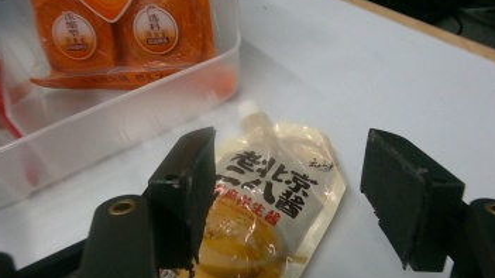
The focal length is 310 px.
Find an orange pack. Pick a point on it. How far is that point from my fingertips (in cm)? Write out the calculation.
Where the fingertips would meet: pixel (283, 155), depth ≈ 11.2 cm
Orange pack: pixel (123, 19), depth ≈ 24.0 cm
Forward = object depth − fingertip depth = 24.0 − 11.2 = 12.8 cm
Right of the fingertips ≈ -11.5 cm
Down from the fingertips ≈ -10.0 cm
Distance = √(forward² + right² + down²) = √(12.8² + (-11.5)² + (-10.0)²) = 19.9 cm
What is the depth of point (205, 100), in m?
0.250
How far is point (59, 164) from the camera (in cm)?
20.9
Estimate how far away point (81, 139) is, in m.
0.205
